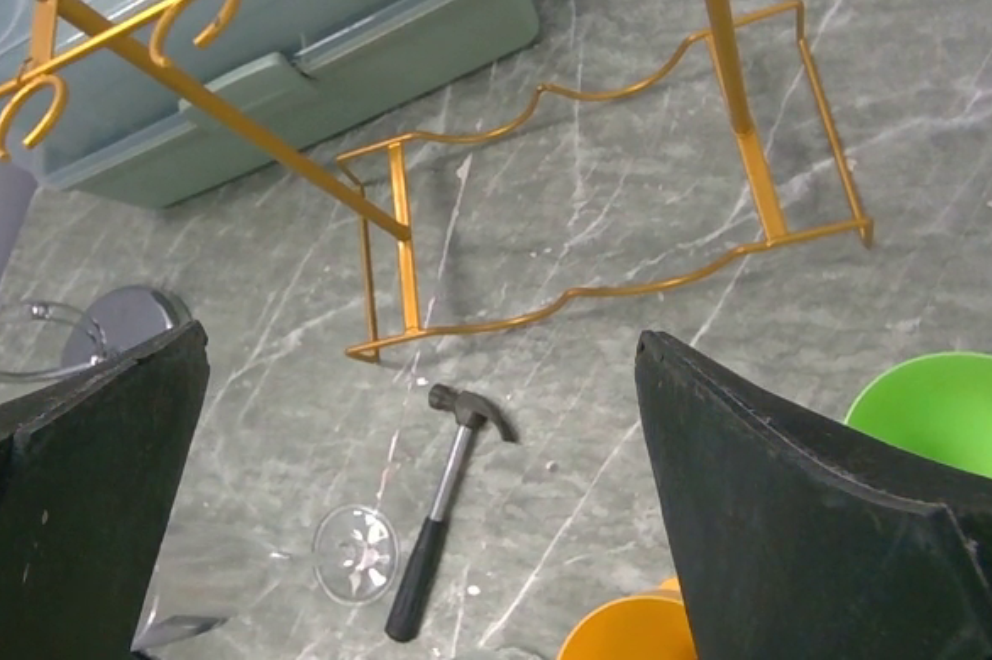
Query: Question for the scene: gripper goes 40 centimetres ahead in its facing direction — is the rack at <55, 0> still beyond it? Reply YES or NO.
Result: NO
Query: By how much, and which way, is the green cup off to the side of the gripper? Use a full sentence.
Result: Centering the tool tip on the green cup calls for a sideways translation of 22.1 centimetres to the right.
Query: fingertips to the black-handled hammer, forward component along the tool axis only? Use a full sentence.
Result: In the pointing direction, the distance still to close between the jaws and the black-handled hammer is 15.3 centimetres.
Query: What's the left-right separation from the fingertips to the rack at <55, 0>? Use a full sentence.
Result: Centering the tool tip on the rack at <55, 0> calls for a sideways translation of 14.0 centimetres to the left.
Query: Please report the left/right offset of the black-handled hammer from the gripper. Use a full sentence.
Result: Laterally, the black-handled hammer lies away from the gripper tips by 2.5 centimetres to the right.
